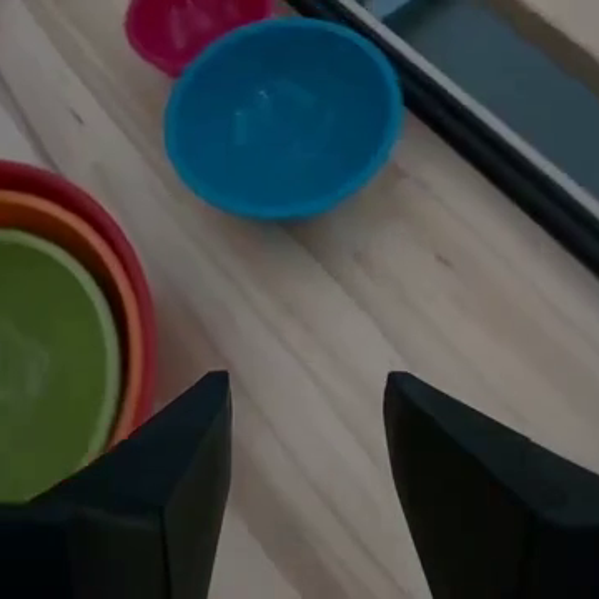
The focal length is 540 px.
From the tips of the fingers, how far is it to the blue bowl near (282, 113)? Reply in plain English.
The gap from the gripper tips to the blue bowl near (282, 113) is around 0.335 m.
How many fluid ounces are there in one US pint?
There are 16 US fluid ounces in one US pint.
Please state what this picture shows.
The picture shows several colourful bowls on a light wooden surface, viewed from above a gripper with two dark fingers.
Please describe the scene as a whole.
A dimly lit wooden surface holds a nested stack of bowls at the left, with a blue bowl and a pink one near the top. A black and grey edge runs diagonally across the upper right corner. Two dark gripper fingers extend into view from the bottom.
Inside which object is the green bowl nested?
The orange bowl
